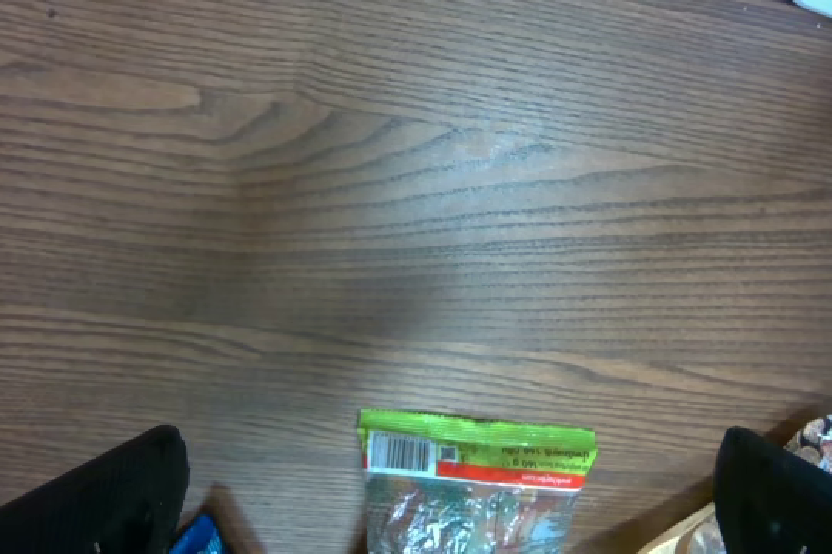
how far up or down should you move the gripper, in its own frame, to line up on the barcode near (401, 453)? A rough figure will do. 14 cm down
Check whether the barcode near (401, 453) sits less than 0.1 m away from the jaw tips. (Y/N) N
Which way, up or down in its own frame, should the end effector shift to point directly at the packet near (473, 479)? down
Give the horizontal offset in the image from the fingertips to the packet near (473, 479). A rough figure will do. 2 cm right
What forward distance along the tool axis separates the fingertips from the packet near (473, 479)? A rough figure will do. roughly 13 cm
